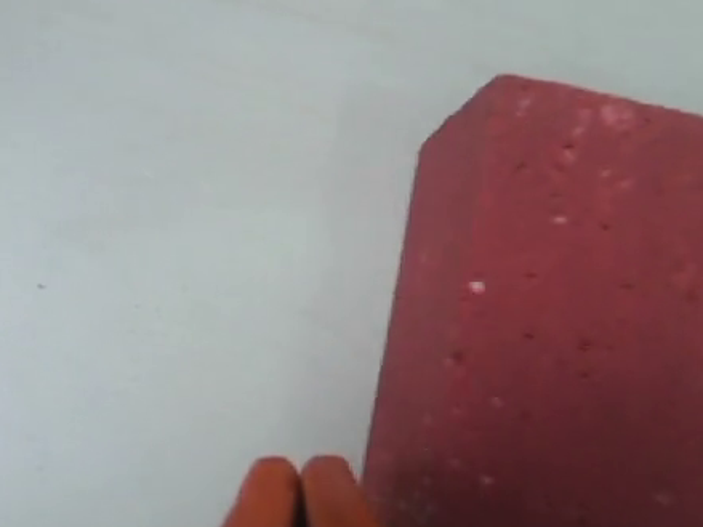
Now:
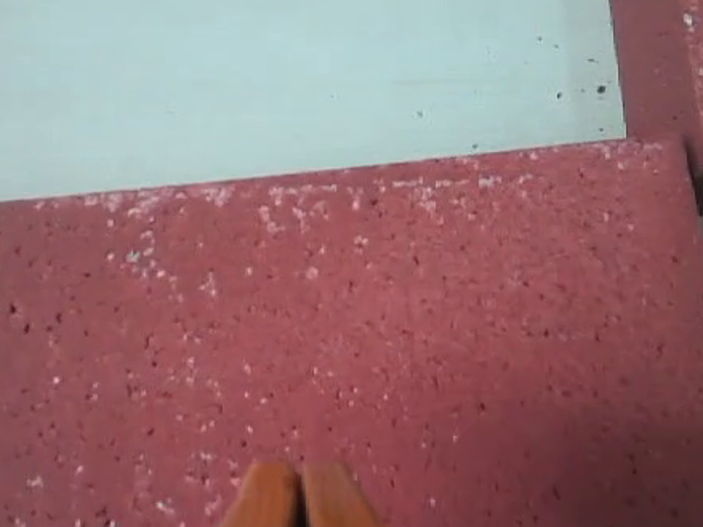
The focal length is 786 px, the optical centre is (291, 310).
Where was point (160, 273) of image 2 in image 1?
out of view
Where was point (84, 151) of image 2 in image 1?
[638, 66]
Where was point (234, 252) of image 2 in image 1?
out of view
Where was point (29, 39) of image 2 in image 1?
out of view
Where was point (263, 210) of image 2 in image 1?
out of view
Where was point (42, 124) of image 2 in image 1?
[598, 13]
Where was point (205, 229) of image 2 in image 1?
out of view
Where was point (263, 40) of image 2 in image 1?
out of view
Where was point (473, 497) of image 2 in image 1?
out of view
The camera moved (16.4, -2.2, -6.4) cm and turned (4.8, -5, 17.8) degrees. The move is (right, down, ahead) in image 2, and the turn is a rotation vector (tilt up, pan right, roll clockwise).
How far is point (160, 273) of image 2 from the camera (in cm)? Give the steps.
In image 1: out of view, so can't triangulate
Depth by eye ≈ 22.1 cm
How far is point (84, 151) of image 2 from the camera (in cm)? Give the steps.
In image 1: (638, 66)
Lens distortion: small
Corrected for the turn = (638, 66) rotated by (-4.8, 5, -17.8) degrees = (627, 23)
Shift in x = 627 − 84 = 543 px
Pixels from centre = 627 − 291 = 336 px
Depth = (focal length × move right − pixels from centre × move ahead) ÷ shift = (786 × 16.4 − 336 × (-6.4)) ÷ 543 = (12890.4 − (-2150.4)) ÷ 543 = 15040.8 ÷ 543 = 27.7 cm
